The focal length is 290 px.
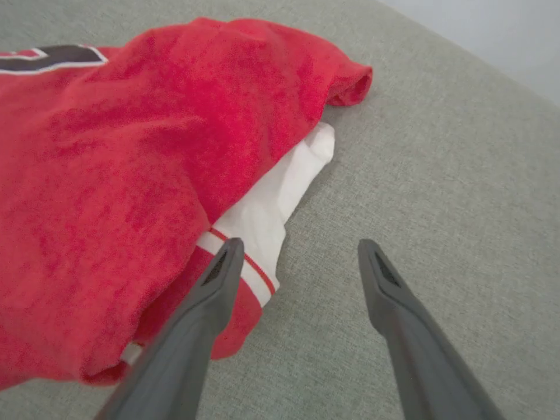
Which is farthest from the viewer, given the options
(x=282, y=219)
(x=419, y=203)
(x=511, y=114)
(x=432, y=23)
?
(x=432, y=23)

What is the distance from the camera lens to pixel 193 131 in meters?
0.13

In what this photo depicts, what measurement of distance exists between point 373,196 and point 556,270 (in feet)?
0.49

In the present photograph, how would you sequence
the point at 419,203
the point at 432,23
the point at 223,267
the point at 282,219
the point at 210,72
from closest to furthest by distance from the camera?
the point at 223,267
the point at 210,72
the point at 282,219
the point at 419,203
the point at 432,23

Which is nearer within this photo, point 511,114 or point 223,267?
point 223,267

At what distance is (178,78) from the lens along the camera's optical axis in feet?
0.44

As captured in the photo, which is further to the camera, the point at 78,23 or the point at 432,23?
the point at 432,23

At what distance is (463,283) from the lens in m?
0.18

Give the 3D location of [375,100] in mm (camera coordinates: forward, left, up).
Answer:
(219, -74, 85)

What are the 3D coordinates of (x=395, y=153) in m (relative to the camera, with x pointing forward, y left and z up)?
(0.203, -0.083, 0.041)

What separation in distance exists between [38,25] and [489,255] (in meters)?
0.35

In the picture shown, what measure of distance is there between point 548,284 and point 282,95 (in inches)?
8.81

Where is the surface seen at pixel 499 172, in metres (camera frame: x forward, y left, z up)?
(0.214, -0.174, 0.030)

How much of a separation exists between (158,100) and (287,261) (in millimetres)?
105

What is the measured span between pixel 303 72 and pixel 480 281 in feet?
0.58

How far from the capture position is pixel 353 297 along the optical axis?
0.17 metres

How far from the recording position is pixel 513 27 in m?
0.34

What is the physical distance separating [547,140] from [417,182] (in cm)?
16.1

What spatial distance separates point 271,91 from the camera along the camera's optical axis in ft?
0.50

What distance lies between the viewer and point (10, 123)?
10.3 cm

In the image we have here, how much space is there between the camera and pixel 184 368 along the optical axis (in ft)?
0.21

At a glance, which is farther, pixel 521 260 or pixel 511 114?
pixel 511 114

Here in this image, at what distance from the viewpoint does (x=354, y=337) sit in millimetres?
160
